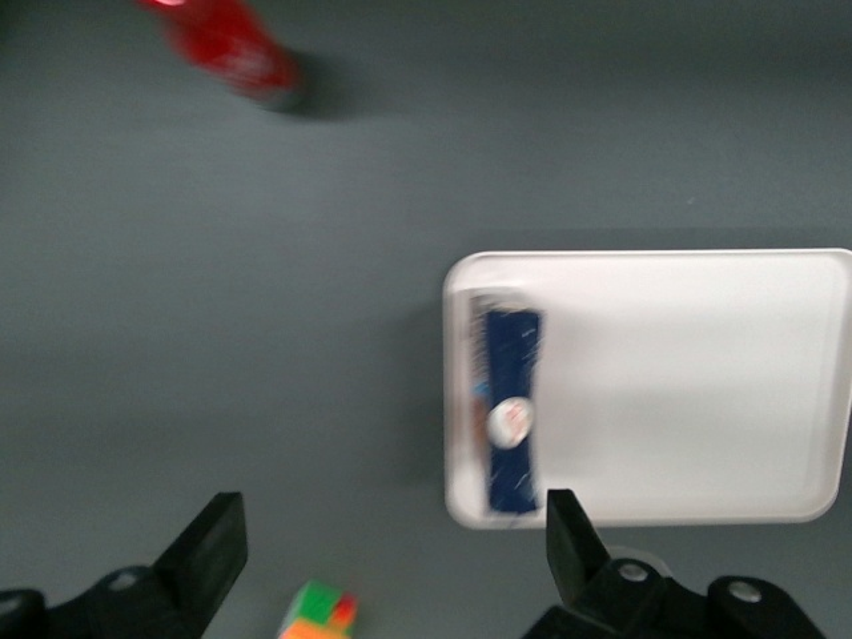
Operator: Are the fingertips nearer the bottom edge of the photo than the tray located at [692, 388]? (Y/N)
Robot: Y
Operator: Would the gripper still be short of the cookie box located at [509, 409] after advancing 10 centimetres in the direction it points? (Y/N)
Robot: Y
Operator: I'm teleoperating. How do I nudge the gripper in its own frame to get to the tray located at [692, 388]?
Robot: 25.0 centimetres to the right, then 5.2 centimetres down, then 29.2 centimetres forward
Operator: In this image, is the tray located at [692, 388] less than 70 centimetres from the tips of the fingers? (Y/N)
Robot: Y
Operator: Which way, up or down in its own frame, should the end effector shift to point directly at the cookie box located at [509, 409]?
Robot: down
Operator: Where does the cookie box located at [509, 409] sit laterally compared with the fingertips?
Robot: 7.5 centimetres to the right
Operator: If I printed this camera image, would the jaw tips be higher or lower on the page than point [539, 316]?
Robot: lower
